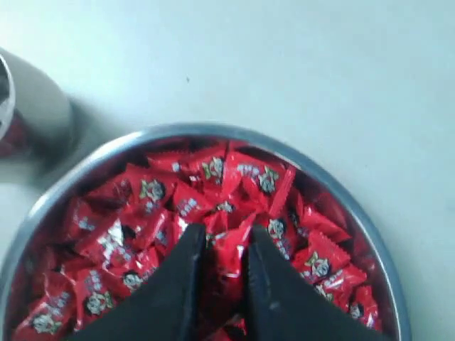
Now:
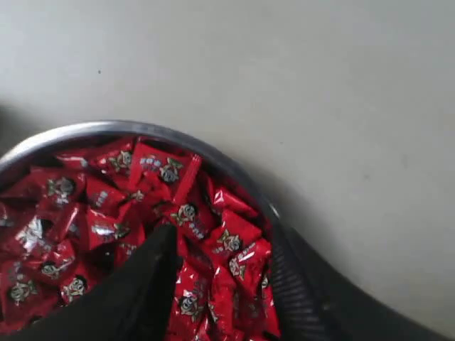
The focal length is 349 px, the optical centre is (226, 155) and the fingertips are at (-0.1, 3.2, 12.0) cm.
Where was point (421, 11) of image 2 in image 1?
out of view
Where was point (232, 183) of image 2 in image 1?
[325, 200]
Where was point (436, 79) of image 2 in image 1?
out of view
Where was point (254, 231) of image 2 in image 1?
[342, 256]
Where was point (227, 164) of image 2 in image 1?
[324, 178]
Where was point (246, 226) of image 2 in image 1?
[335, 250]
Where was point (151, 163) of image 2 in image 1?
[249, 169]
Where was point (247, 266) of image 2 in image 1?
[335, 294]
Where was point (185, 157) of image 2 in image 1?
[280, 168]
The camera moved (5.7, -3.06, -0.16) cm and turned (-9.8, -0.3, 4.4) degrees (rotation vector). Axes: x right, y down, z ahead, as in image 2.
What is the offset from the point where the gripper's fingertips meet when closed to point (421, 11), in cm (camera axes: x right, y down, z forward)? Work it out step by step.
Same point in image 1: out of view, so can't triangulate
Depth by eye ≈ 23.3 cm
Right of the camera ≈ 12.8 cm
Down from the camera ≈ -9.5 cm
Offset = (right, down, depth) - fingertips = (12.8, -9.5, 23.3) - (-0.1, 3.2, 12.0) = (12.9, -12.7, 11.3) cm
Would closing now pinch that exact spot? no
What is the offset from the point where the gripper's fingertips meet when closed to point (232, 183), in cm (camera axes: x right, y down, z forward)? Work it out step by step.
Same point in image 1: (325, 200)
Lens distortion: small
Without the rotation = (325, 200) rotated by (9.8, 0.3, -4.4) degrees = (327, 132)
Parallax in x = 327 - 232 = 95 px
Pixels from centre = 327 - 226 = 101 px
Depth = (focal length × move right - pixels from centre × move ahead) / parallax = (349 × 5.7 - 101 × (-0.16)) / 95 = (1989.3 - (-16.16)) / 95 = 2005.46 / 95 = 21.1 cm
Right of the camera = (x - centre x) × depth / focal length = (232 - 226) × 21.1 / 349 = 0.4 cm
Down from the camera = (y - centre y) × depth / focal length = (183 - 155) × 21.1 / 349 = 1.7 cm
Offset = (right, down, depth) - fingertips = (0.4, 1.7, 21.1) - (-0.1, 3.2, 12.0) = (0.5, -1.5, 9.1) cm
Would closing now pinch that exact spot? no
